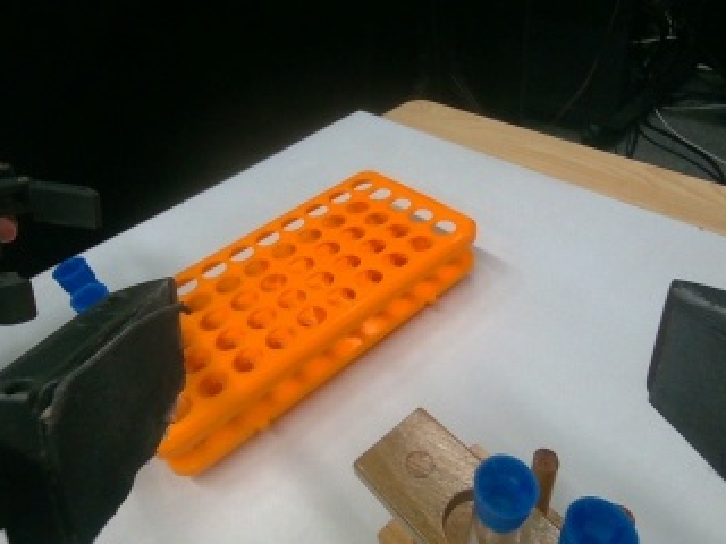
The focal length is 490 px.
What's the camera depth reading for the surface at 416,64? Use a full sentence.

The estimated depth of the surface at 416,64 from the camera is 1.567 metres.

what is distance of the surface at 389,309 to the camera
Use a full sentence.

The surface at 389,309 has a depth from the camera of 0.322 metres.

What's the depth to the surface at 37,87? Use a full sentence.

Judging by eye, the surface at 37,87 is 0.889 metres from the camera.

